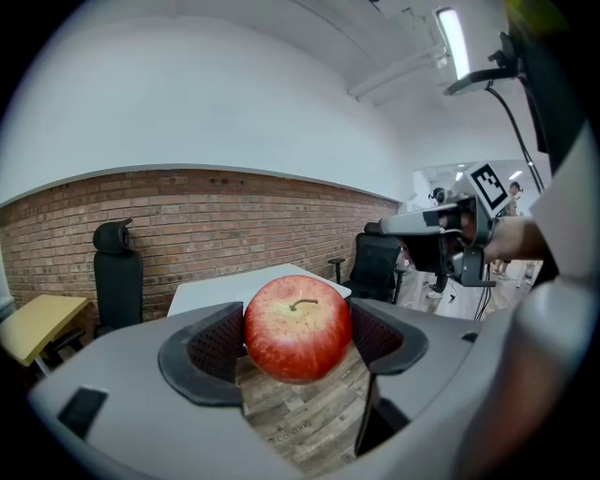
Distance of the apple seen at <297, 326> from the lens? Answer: about 6.5 cm
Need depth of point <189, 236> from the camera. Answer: about 69.7 cm
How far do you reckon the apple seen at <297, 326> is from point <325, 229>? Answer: about 129.2 cm
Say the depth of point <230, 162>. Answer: about 67.5 cm
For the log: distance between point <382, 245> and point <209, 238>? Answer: about 154.2 cm
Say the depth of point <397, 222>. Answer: about 17.2 cm
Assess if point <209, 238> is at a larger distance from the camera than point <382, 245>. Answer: no
